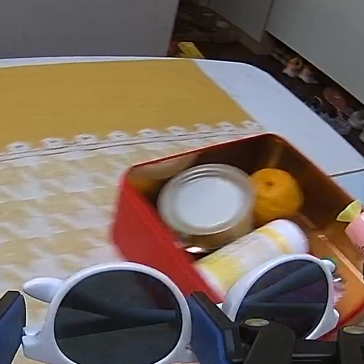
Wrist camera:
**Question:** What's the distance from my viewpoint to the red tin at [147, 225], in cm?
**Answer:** Depth: 31.0 centimeters.

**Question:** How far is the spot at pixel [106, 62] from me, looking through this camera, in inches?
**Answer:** About 23.6 inches.

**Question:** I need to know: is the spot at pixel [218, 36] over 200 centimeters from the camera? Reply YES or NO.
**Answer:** YES

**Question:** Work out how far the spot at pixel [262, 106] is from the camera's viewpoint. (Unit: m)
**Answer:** Looks like 0.619 meters.

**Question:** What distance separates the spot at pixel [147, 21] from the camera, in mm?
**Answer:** 1398 millimeters.

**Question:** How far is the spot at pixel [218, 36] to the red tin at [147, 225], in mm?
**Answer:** Best guess: 2684 millimeters.

